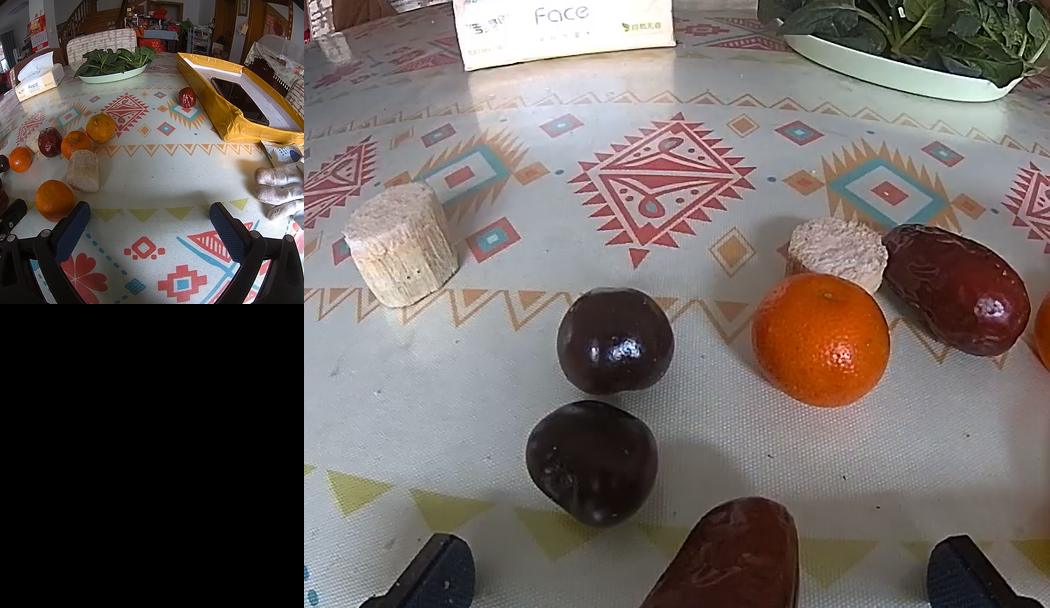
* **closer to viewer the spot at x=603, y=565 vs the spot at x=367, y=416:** The spot at x=603, y=565.
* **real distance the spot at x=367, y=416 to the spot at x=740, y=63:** 10.9 inches.
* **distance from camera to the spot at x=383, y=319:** 6.5 inches.
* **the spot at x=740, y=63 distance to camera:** 12.0 inches.
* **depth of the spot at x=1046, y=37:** 10.2 inches.
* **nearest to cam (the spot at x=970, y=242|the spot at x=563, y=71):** The spot at x=970, y=242.
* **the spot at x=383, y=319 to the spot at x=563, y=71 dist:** 8.2 inches.
